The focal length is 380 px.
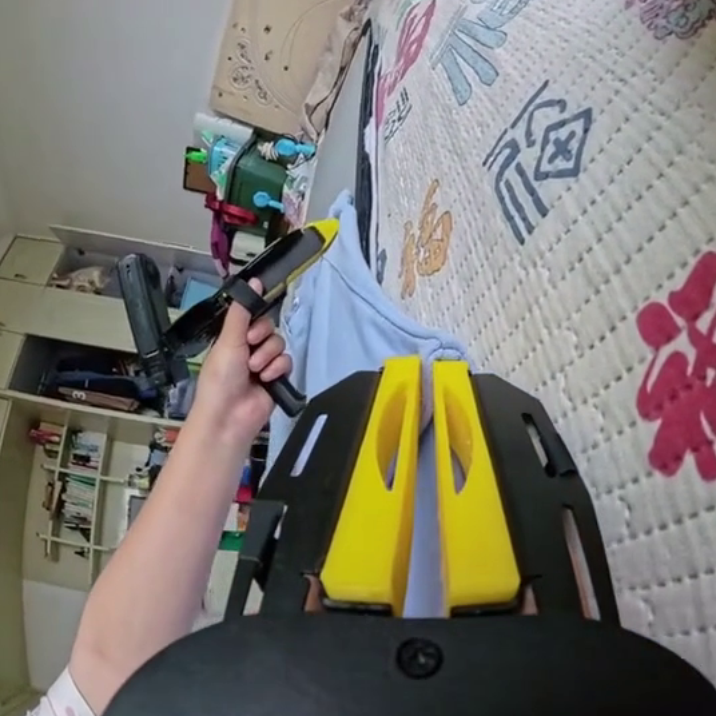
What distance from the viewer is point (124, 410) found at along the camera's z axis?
8.508 ft

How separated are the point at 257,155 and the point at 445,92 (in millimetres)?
2178

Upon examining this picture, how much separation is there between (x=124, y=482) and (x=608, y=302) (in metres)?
3.51

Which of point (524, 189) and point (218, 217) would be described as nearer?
point (524, 189)

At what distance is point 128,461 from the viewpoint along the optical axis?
9.499ft

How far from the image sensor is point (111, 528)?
2.58 m

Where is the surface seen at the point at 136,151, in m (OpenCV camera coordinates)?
(-1.594, -1.418, 2.222)

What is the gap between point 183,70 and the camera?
1.78 meters

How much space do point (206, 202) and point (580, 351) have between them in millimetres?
2575

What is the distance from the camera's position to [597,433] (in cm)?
10.9

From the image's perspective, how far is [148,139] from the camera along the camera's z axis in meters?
2.16

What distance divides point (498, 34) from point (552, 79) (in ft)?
0.34

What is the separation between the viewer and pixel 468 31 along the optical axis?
0.823 feet

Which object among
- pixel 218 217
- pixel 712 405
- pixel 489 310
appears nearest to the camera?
pixel 712 405

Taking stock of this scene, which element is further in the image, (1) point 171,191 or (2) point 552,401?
(1) point 171,191

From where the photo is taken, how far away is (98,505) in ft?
8.43

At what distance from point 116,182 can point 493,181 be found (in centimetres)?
318.0

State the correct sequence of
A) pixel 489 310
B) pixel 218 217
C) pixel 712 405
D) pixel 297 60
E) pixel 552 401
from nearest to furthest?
pixel 712 405, pixel 552 401, pixel 489 310, pixel 297 60, pixel 218 217

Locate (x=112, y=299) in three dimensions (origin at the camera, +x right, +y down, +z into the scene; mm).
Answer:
(-2077, -487, 2855)

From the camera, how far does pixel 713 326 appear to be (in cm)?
7.5

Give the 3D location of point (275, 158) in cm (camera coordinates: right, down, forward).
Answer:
(-52.0, -118.0, 208.5)

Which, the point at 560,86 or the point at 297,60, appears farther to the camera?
the point at 297,60

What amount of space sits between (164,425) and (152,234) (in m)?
1.52
